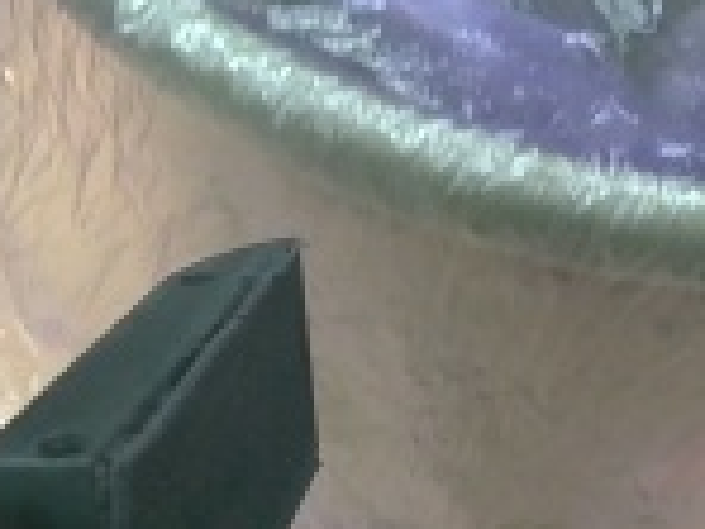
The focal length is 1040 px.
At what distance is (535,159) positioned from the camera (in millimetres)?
112

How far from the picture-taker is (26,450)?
0.07 m

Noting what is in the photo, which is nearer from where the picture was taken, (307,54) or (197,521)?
(197,521)

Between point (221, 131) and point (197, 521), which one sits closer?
point (197, 521)

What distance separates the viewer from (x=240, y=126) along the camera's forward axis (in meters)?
0.12

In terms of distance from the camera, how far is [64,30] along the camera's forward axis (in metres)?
0.14

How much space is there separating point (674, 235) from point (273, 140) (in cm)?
4.6

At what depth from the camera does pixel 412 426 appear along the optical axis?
0.16m

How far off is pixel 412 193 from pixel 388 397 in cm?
4.7

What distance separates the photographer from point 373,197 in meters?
0.12

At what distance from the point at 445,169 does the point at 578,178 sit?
1.5 cm

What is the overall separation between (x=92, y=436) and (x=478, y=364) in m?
0.08

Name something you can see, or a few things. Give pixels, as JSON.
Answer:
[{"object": "thin purple bin liner", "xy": [316, 231]}]

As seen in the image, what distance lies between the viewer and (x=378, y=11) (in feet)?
0.47

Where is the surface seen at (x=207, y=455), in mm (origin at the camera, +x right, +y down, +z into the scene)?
(-9, 13, 77)

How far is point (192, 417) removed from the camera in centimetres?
7.4

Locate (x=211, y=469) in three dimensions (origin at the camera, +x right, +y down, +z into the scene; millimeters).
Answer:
(-9, 14, 77)
